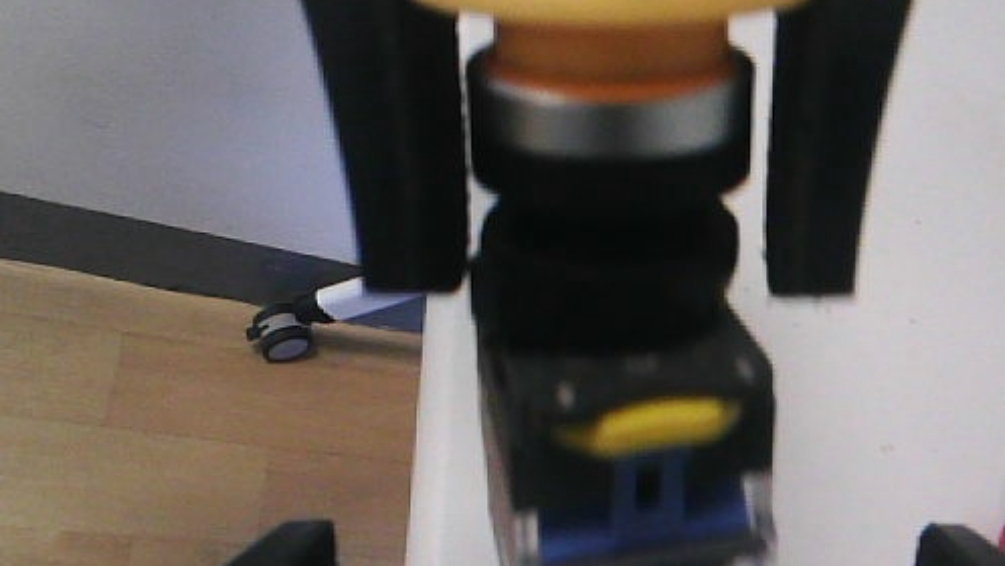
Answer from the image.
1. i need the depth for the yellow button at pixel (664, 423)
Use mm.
About 98 mm.
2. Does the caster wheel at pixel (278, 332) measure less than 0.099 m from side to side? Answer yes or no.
Yes.
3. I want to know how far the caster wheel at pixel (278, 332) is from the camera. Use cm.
About 121.6 cm.
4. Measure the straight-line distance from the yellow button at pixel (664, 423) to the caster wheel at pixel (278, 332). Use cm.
About 119.7 cm.
